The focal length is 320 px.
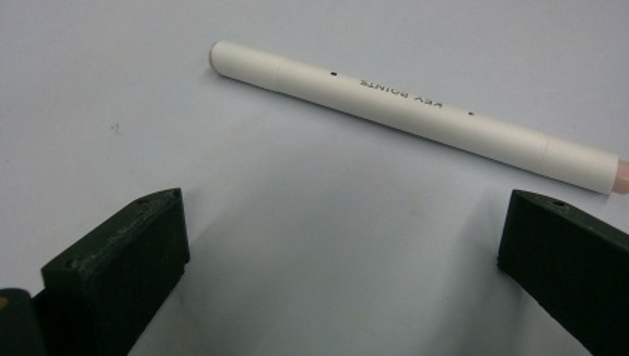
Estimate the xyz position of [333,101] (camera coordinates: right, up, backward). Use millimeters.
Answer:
(7, 28, -116)

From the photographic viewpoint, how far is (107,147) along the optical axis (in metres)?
0.116

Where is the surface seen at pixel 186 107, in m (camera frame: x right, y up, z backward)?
(-0.050, 0.027, -0.124)

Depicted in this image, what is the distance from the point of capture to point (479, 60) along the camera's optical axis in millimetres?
135

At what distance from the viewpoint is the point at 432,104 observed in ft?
0.361

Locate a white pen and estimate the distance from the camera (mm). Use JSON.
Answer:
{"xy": [414, 116], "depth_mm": 110}

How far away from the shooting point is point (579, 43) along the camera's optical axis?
0.139m

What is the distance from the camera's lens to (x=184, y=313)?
0.303ft

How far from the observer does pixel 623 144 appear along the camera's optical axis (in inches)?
4.56

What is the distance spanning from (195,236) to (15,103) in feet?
0.312

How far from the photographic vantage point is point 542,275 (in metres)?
0.072

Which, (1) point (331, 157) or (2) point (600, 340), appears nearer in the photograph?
(2) point (600, 340)

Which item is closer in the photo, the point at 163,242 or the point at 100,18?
the point at 163,242

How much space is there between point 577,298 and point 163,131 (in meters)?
0.129

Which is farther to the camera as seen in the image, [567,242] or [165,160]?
[165,160]

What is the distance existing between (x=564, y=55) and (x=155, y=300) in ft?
0.573

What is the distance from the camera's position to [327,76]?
0.116m

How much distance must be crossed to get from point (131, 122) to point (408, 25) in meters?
0.123
